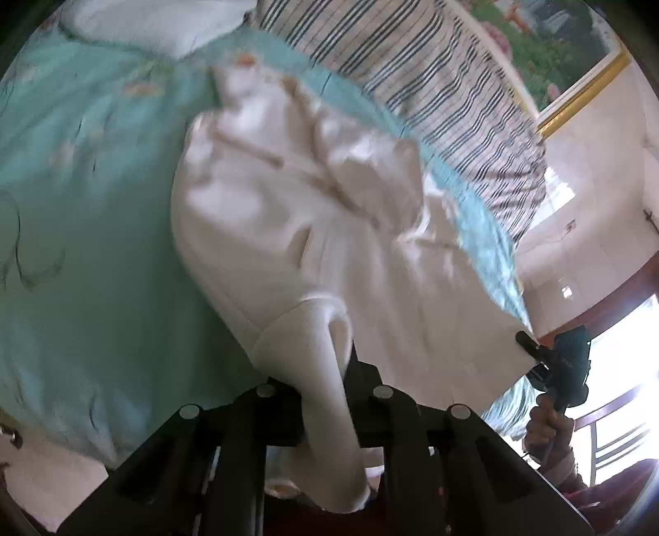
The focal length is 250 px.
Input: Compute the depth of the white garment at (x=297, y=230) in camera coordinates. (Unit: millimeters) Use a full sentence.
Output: In this image, the depth of the white garment at (x=297, y=230) is roughly 228mm.
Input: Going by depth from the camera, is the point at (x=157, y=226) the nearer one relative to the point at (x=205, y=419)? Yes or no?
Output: No.
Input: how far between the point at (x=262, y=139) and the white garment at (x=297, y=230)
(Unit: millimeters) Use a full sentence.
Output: The 3D distance between the point at (x=262, y=139) and the white garment at (x=297, y=230) comes to 126mm.
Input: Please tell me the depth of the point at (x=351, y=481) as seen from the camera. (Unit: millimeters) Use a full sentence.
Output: Measured from the camera, the point at (x=351, y=481) is 62mm away.
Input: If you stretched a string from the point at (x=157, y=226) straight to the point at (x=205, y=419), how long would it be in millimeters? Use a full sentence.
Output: The segment joining the point at (x=157, y=226) and the point at (x=205, y=419) has a length of 141mm.
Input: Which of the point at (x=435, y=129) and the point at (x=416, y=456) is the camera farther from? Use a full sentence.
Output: Of the point at (x=435, y=129) and the point at (x=416, y=456), the more remote from the camera is the point at (x=435, y=129).
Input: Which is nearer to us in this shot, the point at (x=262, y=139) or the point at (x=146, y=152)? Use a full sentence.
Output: Of the point at (x=262, y=139) and the point at (x=146, y=152), the shallower in depth is the point at (x=146, y=152).
